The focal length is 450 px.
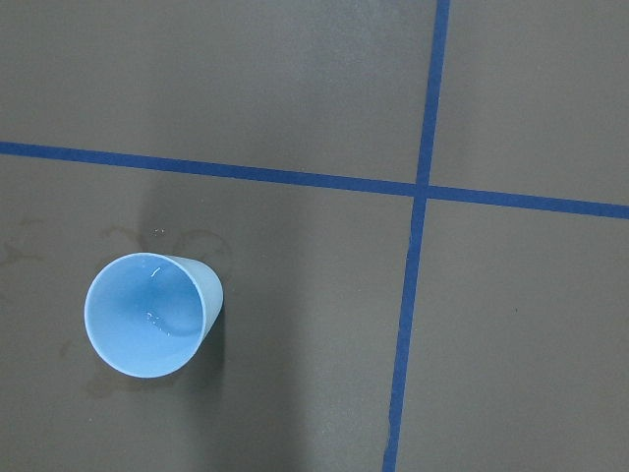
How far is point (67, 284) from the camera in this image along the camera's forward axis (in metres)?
0.36

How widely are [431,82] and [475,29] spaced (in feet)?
0.17

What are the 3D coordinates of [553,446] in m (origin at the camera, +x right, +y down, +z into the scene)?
(0.187, 0.166, 0.354)

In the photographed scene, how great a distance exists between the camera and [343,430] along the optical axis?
1.179ft

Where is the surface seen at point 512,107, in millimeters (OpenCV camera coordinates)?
(152, -97, 347)

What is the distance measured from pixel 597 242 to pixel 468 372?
14.1 cm

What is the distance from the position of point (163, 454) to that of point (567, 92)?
1.398 ft

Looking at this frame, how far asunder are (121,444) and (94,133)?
252 millimetres

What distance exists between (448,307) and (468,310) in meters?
0.01

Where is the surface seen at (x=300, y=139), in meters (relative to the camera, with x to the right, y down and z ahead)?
(-0.011, -0.074, 0.354)

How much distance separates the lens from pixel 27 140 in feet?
1.19

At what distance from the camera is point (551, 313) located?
13.80 inches

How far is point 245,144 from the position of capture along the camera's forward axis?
35.5 centimetres

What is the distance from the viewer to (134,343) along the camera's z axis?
12.34 inches

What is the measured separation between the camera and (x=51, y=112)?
36.0 centimetres

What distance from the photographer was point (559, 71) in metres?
0.34

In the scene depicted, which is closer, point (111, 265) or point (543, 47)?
point (111, 265)

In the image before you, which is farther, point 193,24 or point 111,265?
point 193,24

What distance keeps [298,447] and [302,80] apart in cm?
29.0

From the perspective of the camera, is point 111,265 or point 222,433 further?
point 222,433

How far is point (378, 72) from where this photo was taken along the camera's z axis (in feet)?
1.15
